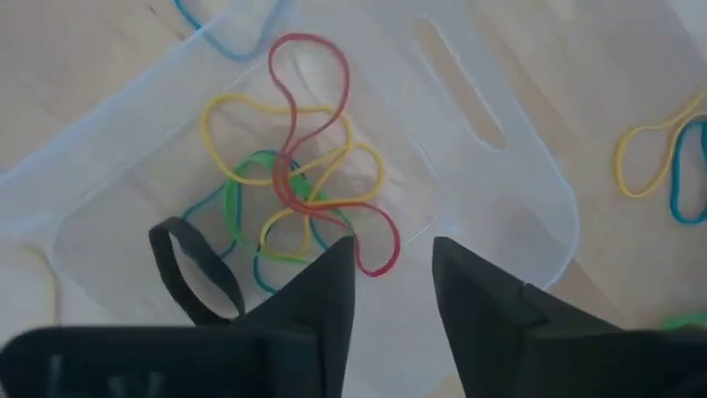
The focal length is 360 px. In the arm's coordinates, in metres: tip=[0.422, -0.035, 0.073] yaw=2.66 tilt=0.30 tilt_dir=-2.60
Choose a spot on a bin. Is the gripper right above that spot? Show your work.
Bin: pixel (519, 176)
Where the gripper would land: (348, 219)
Gap right in the picture ≈ 0.099 m
Gap up in the picture ≈ 0.021 m
Picture right, in the arm's axes = (cos(yaw), sin(yaw)) = (cos(2.66), sin(2.66)) = (-0.886, 0.463)
Picture up, in the arm's axes = (-sin(yaw), cos(yaw)) = (-0.463, -0.886)
Move = gap right · picture right + gap up · picture up = 0.099 · (-0.886, 0.463) + 0.021 · (-0.463, -0.886) = (-0.097, 0.027) m
Target = tip + move = (0.422, -0.035) + (-0.097, 0.027) = (0.325, -0.008) m
Length of the move = √((-0.097)² + 0.027²) = 0.101 m
Lined up (within 0.02 m)? 0.101 ≥ 0.02, so no
